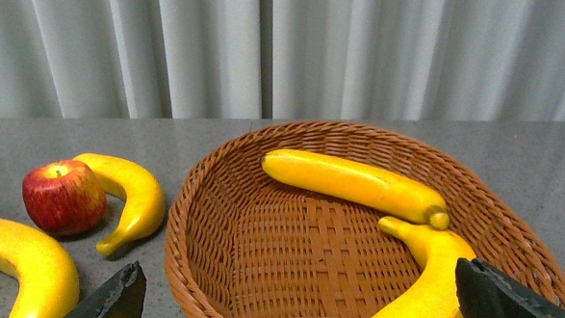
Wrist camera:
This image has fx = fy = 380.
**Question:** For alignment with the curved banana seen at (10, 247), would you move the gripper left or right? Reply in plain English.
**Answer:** Left!

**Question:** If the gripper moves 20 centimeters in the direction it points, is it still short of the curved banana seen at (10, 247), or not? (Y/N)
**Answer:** N

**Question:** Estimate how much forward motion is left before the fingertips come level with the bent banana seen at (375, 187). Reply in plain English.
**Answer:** 23.6 centimeters from the fingertips.

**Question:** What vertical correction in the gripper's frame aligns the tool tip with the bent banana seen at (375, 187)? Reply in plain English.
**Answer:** The gripper's vertical error to the bent banana seen at (375, 187), expressed in its own frame, is 11.1 centimeters down.

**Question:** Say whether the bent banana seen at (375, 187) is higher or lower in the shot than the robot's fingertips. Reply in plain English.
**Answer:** The bent banana seen at (375, 187) is higher in the shot.

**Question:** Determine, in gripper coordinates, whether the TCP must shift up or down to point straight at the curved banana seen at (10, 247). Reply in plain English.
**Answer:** For pointing at the curved banana seen at (10, 247), the required vertical shift in the gripper frame is down.

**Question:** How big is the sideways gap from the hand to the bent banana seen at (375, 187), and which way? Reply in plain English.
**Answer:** Roughly 10.3 centimeters right for the bent banana seen at (375, 187).

